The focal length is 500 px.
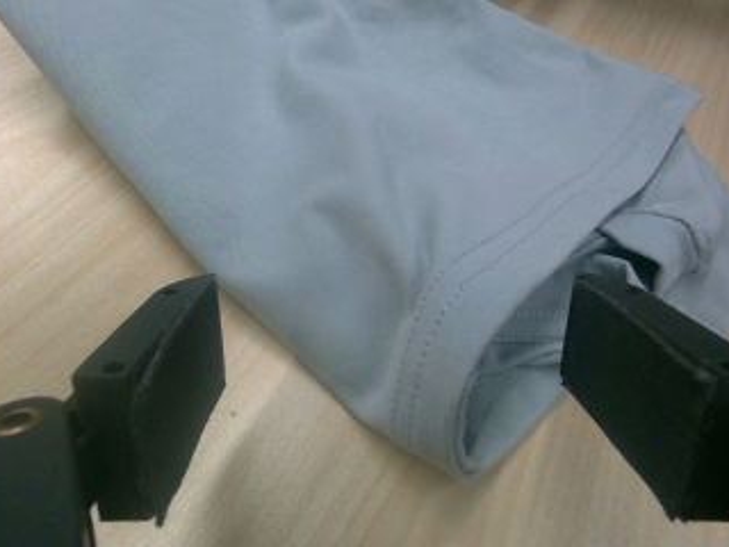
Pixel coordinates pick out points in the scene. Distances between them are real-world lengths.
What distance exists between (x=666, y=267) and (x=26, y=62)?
25.0 cm

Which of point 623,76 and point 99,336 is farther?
point 623,76

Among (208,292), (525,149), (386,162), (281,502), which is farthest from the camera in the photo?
(525,149)

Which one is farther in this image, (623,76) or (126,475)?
(623,76)

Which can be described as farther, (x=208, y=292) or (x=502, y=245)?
(x=502, y=245)

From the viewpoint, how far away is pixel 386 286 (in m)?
0.126

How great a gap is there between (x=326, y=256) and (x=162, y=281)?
0.053 m

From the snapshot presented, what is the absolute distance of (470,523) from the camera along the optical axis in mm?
120

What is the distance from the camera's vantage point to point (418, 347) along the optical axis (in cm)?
10.9

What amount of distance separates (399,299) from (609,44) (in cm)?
24.7

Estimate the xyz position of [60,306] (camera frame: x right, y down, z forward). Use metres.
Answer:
(-0.088, 0.010, 0.138)

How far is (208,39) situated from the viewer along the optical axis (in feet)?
0.603

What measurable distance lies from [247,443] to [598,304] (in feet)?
0.286

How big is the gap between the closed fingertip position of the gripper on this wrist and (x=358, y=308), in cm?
1.7

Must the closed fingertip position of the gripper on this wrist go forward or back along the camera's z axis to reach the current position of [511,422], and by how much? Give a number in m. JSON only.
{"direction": "forward", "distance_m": 0.020}

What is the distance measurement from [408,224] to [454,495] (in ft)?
0.226

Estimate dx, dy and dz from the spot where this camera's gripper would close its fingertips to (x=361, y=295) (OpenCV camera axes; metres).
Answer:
(-0.006, -0.002, 0.016)

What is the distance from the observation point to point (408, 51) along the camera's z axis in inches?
8.24

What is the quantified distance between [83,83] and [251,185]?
0.070m

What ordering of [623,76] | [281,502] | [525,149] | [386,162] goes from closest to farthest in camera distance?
[281,502] < [386,162] < [525,149] < [623,76]

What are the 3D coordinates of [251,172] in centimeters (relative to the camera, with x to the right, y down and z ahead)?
(-3.7, -3.3, 15.9)

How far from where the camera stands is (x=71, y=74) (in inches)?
6.42

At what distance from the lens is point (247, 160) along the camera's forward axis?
0.530 feet

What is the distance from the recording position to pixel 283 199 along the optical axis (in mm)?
152

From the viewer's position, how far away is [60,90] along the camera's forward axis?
0.167 meters

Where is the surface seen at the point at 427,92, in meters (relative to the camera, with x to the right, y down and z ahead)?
(0.024, -0.070, 0.192)

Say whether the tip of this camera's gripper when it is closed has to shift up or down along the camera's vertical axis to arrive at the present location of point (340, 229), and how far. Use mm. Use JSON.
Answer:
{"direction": "up", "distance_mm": 20}
